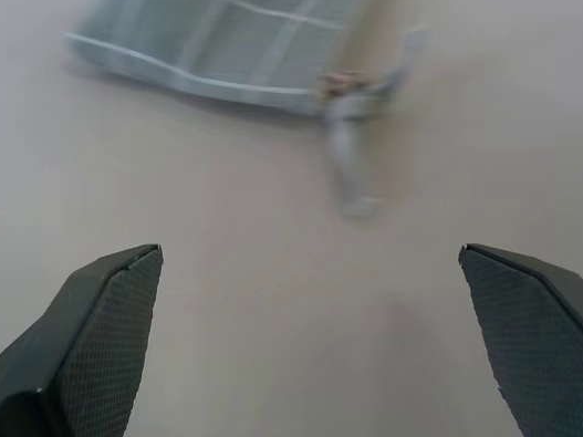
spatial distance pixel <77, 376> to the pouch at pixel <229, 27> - 6.5 in.
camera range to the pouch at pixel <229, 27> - 7.4 in.
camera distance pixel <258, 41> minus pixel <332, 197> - 1.7 in.
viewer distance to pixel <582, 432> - 2.5 in.
